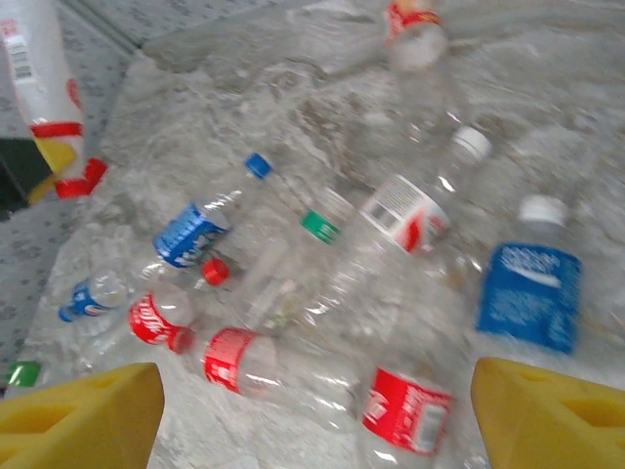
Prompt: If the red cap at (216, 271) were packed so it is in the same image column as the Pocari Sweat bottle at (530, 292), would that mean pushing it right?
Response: yes

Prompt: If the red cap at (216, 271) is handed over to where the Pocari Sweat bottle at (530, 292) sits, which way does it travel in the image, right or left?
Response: right

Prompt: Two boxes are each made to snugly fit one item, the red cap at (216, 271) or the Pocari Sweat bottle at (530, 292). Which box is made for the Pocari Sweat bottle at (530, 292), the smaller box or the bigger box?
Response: the bigger box

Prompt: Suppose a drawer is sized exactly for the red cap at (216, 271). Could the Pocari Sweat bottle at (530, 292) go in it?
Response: no

